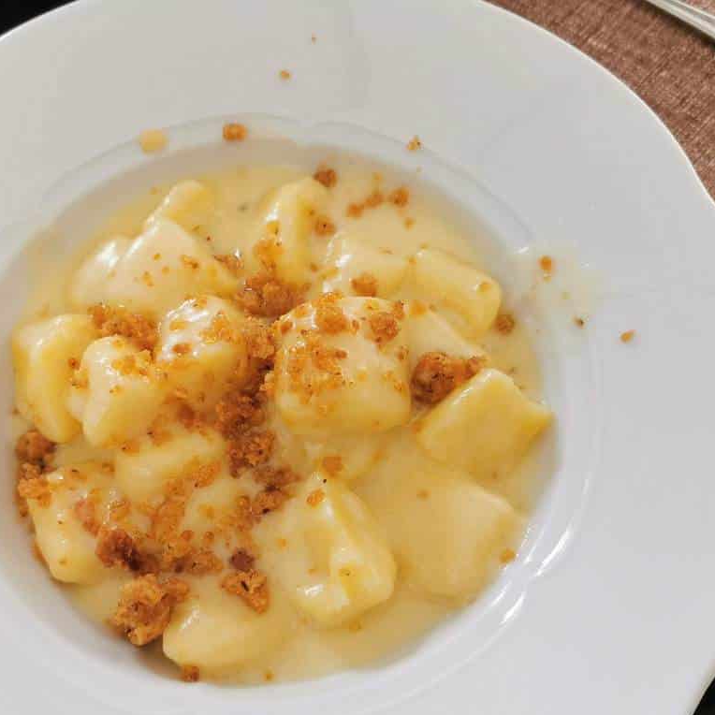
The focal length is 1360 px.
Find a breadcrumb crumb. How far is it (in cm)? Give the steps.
Location: (147, 607)
Edges: (123, 633), (177, 578)
Size in the image = sqrt((177 - 123)**2 + (633 - 578)**2) = 77 px
True size ~ 1.8 cm
Distance from the camera = focal length * true size / size in the image = 1360 * 1.8 / 77 = 31.8 cm
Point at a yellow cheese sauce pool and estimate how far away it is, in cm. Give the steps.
Location: (325, 521)
Edges: (41, 260), (495, 575)
Size in the image = sqrt((495 - 41)**2 + (575 - 260)**2) = 553 px
True size ~ 13.3 cm
Distance from the camera = focal length * true size / size in the image = 1360 * 13.3 / 553 = 32.7 cm
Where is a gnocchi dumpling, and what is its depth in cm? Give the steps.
Location: (440, 523)
Edges: (379, 462), (491, 576)
Size in the image = sqrt((491 - 379)**2 + (576 - 462)**2) = 160 px
True size ~ 3.8 cm
Distance from the camera = focal length * true size / size in the image = 1360 * 3.8 / 160 = 32.3 cm
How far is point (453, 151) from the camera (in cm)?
33.0
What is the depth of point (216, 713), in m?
0.30
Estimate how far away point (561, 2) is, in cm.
37.1
